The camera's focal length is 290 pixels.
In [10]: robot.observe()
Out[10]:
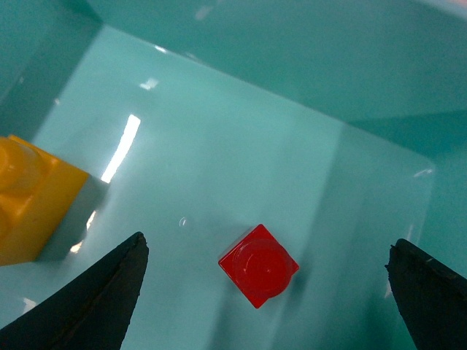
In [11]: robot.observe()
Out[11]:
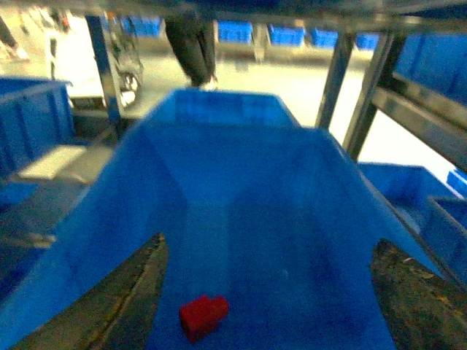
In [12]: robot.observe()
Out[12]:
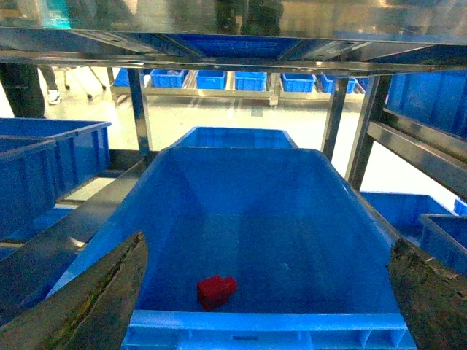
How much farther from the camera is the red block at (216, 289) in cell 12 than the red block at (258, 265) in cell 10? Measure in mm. 293 mm
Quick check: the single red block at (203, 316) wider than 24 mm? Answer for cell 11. yes
